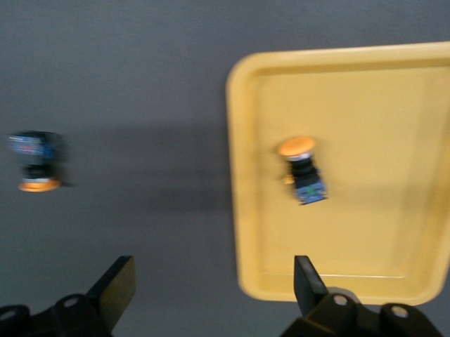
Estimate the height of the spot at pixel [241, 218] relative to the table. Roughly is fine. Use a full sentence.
The spot at pixel [241, 218] is 3 cm above the table.

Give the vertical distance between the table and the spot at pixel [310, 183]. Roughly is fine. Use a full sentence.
Measured up from the table, the spot at pixel [310, 183] is at 3 cm.

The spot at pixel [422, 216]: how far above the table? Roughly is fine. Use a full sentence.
Measured up from the table, the spot at pixel [422, 216] is at 0 cm.

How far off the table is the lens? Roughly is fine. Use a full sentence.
The camera is 33 cm above the table.

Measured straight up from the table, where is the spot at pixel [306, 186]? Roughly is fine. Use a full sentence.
Measured up from the table, the spot at pixel [306, 186] is at 3 cm.

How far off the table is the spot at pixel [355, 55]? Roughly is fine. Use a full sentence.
Relative to the table, the height of the spot at pixel [355, 55] is 3 cm.

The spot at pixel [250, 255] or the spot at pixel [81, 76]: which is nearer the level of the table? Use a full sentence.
The one that's lower is the spot at pixel [81, 76].

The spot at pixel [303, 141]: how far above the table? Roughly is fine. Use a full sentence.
Measured up from the table, the spot at pixel [303, 141] is at 2 cm.

